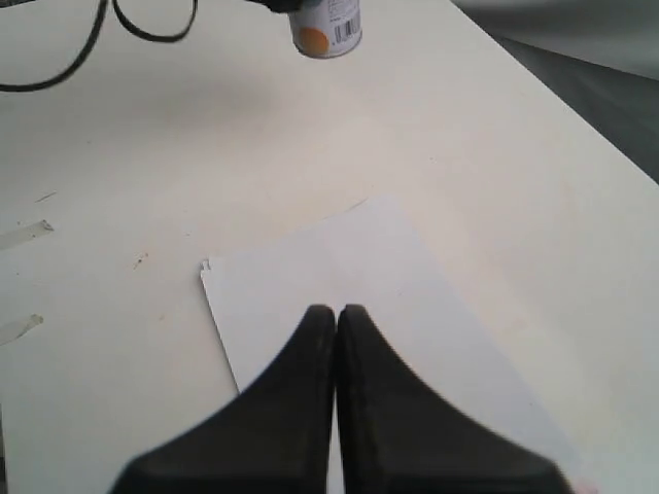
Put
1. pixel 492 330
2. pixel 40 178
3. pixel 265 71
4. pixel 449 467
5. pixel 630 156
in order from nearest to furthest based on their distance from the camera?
pixel 449 467 < pixel 492 330 < pixel 40 178 < pixel 265 71 < pixel 630 156

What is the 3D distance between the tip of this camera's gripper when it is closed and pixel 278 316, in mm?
372

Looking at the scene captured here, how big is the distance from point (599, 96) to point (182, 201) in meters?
0.789

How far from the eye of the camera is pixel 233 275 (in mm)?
513

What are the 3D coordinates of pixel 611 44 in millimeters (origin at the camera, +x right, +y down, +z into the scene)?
(481, -311, 873)

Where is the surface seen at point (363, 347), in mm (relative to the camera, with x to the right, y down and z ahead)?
(6, 22, 94)

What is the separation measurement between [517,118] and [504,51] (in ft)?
0.464

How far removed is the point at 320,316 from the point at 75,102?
68.4cm

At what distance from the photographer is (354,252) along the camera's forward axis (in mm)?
527

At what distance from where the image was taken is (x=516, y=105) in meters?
0.666

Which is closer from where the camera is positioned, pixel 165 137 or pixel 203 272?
pixel 203 272

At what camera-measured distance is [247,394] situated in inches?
3.04

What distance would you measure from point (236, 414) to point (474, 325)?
1.438ft

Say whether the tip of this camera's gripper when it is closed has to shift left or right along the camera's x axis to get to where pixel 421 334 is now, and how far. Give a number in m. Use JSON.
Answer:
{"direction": "right", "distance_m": 0.085}

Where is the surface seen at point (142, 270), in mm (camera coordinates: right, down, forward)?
(-190, 44, 521)

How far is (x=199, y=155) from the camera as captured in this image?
0.617 metres

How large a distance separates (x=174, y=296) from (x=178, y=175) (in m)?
0.163

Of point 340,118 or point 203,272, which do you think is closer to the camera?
point 203,272

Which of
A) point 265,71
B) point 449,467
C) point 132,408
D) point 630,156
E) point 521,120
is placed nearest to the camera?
point 449,467

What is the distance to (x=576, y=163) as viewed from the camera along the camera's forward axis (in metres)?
0.604

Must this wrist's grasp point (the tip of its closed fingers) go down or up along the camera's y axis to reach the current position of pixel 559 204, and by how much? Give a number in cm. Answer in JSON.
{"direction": "up", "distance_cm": 5.9}

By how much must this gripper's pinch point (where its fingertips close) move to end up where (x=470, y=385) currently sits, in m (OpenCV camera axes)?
(0.121, 0.104, 0.323)

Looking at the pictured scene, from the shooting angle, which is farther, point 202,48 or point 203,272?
point 202,48

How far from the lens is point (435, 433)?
6.4 centimetres

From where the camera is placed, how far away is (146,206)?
57.1 centimetres

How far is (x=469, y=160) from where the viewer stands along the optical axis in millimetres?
608

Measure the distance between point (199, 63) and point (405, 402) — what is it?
2.393 ft
